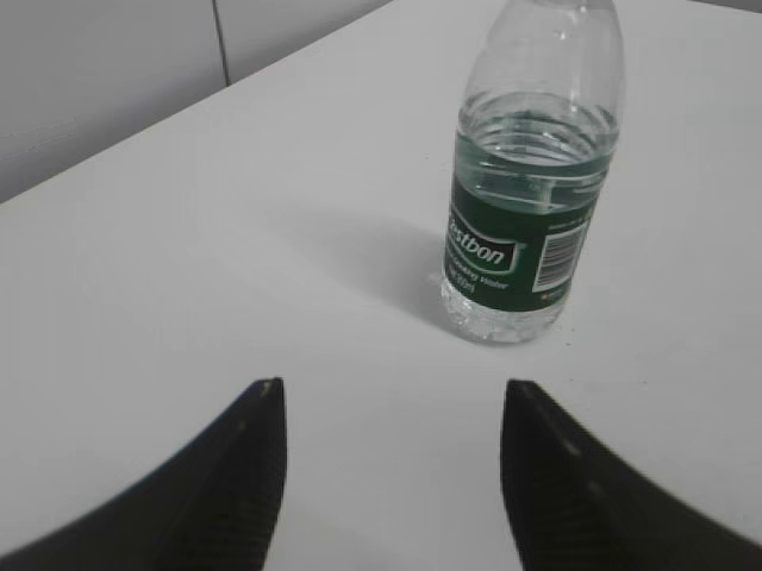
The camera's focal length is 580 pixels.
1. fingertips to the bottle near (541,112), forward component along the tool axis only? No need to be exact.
Close to 0.11m.
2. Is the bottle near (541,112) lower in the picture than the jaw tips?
No.
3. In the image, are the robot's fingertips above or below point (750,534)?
The robot's fingertips appear above point (750,534) in the image.
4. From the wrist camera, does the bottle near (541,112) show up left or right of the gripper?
It's right for the bottle near (541,112).
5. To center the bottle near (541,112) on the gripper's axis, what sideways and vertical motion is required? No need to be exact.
The gripper should go 0.05m to the right and 0.05m up.
